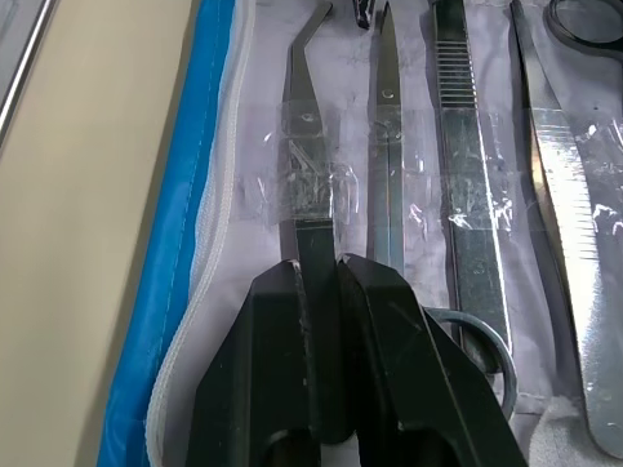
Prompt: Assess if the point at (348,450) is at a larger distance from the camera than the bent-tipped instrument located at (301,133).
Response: No.

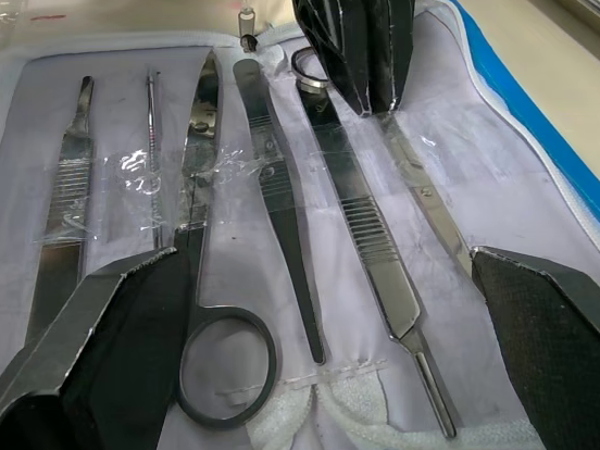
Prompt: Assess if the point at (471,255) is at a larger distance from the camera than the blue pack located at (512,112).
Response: No.

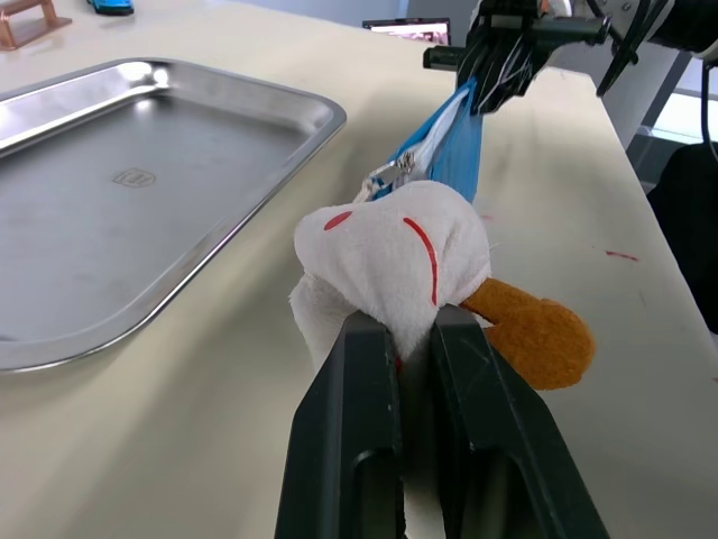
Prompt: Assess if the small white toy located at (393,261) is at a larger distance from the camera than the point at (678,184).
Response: No.

